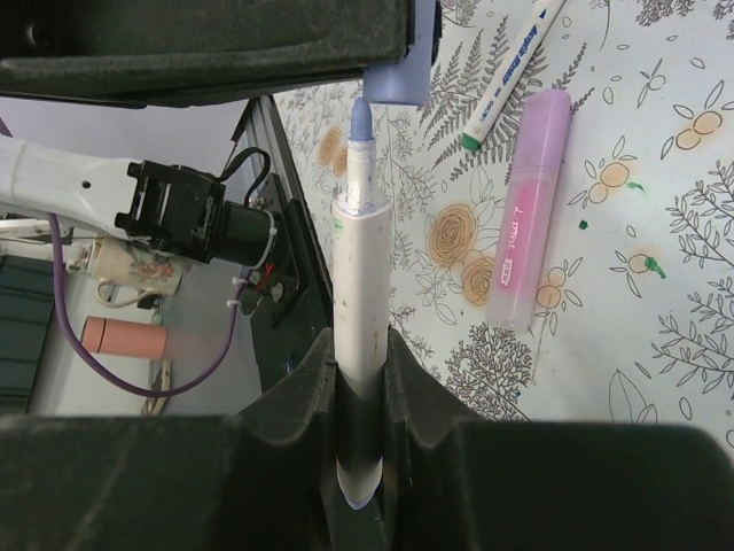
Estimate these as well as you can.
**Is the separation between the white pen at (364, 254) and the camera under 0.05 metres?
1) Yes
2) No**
2

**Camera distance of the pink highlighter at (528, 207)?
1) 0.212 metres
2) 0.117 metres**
1

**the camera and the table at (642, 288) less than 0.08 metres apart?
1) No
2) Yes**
1

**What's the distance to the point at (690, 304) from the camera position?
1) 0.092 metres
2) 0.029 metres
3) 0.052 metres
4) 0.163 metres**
4

